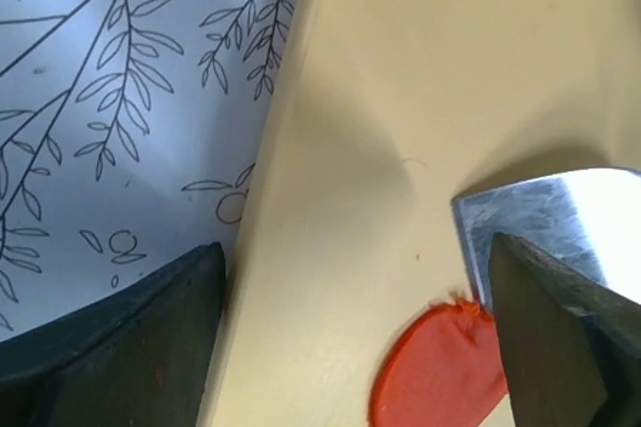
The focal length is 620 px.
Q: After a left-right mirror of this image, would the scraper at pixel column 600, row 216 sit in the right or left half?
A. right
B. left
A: B
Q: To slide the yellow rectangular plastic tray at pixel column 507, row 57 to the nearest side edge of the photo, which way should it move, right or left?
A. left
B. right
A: B
